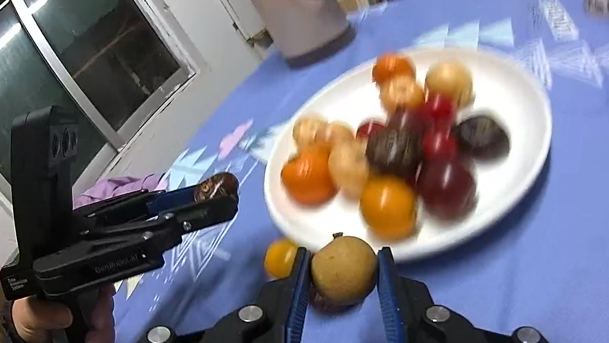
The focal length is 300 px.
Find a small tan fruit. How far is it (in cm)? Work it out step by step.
Position in the image: (343, 269)
Edge pixels: (344, 236), (344, 306)
Size in pixels = 306 - 236 = 70 px
Real size ~ 2.8 cm
Distance from the camera = focal length * real size / size in pixels = 300 * 2.8 / 70 = 12.0 cm
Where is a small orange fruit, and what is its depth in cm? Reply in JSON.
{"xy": [281, 258], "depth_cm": 20.3}
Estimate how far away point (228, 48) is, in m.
1.43
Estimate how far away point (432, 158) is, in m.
0.20
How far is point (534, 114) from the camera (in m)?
0.19
